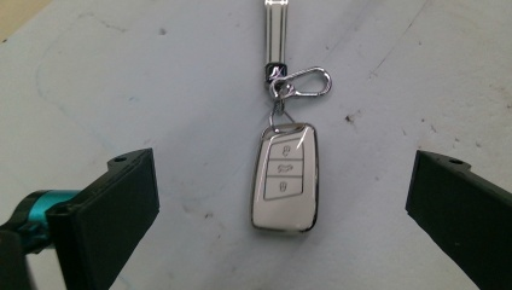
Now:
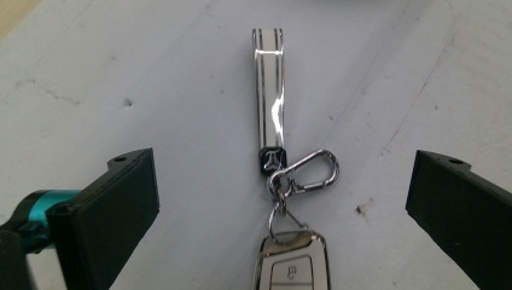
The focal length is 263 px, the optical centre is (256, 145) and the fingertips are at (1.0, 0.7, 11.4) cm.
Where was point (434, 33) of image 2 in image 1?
out of view
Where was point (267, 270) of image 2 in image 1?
[266, 149]
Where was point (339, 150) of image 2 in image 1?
[333, 72]
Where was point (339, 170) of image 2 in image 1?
[332, 86]
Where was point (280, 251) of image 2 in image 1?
[278, 136]
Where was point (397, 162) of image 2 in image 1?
[384, 83]
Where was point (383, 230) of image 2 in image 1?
[368, 136]
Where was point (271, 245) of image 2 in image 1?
[270, 131]
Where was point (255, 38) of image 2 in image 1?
out of view
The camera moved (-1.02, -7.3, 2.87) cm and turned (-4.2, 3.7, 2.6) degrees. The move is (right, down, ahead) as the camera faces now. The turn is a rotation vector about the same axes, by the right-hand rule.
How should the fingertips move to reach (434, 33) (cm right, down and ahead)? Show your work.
Same point in image 1: out of view, so can't triangulate
Estimated depth ~ 18.1 cm
Right of the camera ~ 12.4 cm
Down from the camera ~ -7.8 cm
Offset = (right, down, depth) - fingertips = (12.4, -7.8, 18.1) - (1.0, 0.7, 11.4) = (11.4, -8.5, 6.7) cm
Would closing now pinch that exact spot? no
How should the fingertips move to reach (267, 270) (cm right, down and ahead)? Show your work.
Same point in image 1: (266, 149)
Lens distortion: small
With the camera's turn undone = (266, 149) rotated by (4.2, -3.7, -2.6) degrees = (249, 130)
Shift in y = 130 - 270 = -140 px
Pixels from centre = 130 - 145 = -15 px
Depth = (focal length * move down - pixels from centre * move ahead) / shift = (263 * (-7.3) - (-15) * 2.87) / (-140) = (-1919.9 - (-43.05)) / (-140) = -1876.85 / (-140) = 13.4 cm
Right of the camera = (x - centre x) * depth / focal length = (267 - 256) * 13.4 / 263 = 0.6 cm
Down from the camera = (y - centre y) * depth / focal length = (270 - 145) * 13.4 / 263 = 6.4 cm
Offset = (right, down, depth) - fingertips = (0.6, 6.4, 13.4) - (1.0, 0.7, 11.4) = (-0.4, 5.7, 2.0) cm
Would closing now pinch that exact spot? no
